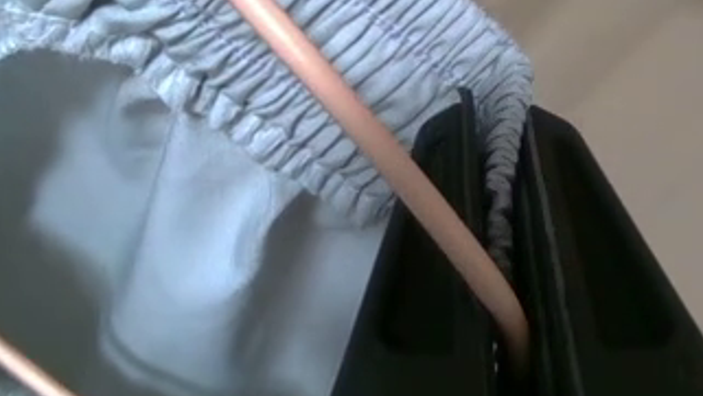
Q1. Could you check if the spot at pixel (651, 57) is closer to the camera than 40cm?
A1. No

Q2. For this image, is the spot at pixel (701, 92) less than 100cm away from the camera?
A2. Yes

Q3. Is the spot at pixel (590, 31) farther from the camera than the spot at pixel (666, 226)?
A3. No

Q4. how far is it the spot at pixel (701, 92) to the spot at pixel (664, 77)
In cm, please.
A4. Close to 4.5cm.

